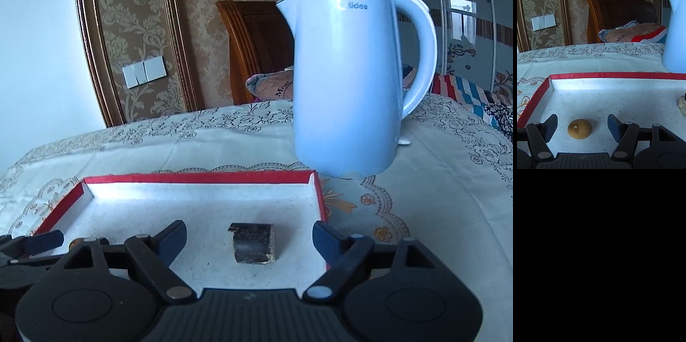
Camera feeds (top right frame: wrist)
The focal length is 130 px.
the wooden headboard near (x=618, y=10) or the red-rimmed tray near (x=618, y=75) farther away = wooden headboard
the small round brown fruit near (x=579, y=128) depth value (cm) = 15.4
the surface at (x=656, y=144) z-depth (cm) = 6.9
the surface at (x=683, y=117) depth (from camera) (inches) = 7.4
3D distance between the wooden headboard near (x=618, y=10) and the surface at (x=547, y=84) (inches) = 51.5
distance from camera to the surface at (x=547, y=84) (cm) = 22.7
